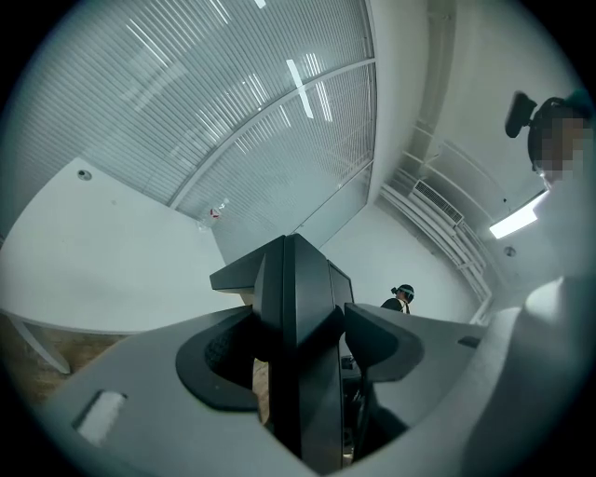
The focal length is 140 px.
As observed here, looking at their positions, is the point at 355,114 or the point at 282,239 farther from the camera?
the point at 355,114

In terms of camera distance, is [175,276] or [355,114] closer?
[175,276]

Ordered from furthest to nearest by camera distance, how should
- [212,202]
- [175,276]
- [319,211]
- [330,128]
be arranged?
[319,211], [330,128], [212,202], [175,276]

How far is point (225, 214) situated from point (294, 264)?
94.3 centimetres

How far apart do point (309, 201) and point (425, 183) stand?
6.105 feet

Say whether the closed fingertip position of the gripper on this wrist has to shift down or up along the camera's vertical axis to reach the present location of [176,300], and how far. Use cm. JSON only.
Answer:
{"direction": "down", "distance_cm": 13.8}

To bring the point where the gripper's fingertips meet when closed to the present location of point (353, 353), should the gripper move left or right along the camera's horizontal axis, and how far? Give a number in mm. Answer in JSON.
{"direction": "right", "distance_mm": 35}

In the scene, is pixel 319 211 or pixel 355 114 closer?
pixel 355 114

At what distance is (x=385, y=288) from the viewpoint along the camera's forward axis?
210.0cm

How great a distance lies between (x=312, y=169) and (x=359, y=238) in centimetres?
177.5

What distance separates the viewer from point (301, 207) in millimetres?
1350

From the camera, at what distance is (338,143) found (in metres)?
1.016

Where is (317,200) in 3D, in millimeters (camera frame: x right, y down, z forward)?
(183, -386, 1430)

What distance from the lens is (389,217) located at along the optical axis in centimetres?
247.7

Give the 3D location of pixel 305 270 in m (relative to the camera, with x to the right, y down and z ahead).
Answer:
(0.005, 0.025, 0.104)

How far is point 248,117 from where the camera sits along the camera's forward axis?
0.546 metres

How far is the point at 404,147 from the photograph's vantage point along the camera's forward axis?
1.719 m

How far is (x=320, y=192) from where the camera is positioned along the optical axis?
53.66 inches

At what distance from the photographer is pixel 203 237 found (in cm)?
68.2

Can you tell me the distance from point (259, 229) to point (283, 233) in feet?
1.084

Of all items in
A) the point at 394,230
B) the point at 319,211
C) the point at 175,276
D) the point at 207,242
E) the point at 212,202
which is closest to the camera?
the point at 175,276

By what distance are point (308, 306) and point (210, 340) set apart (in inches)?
2.59

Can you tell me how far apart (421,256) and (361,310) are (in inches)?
120.37

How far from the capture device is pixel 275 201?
1.089 metres

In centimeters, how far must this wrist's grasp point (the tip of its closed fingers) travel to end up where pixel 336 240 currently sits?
245.5

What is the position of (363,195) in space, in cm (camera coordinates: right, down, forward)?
(104.0, -69.0, 211.2)

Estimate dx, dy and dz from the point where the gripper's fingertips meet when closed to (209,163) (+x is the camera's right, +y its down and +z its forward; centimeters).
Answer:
(-44.7, -41.4, 45.8)
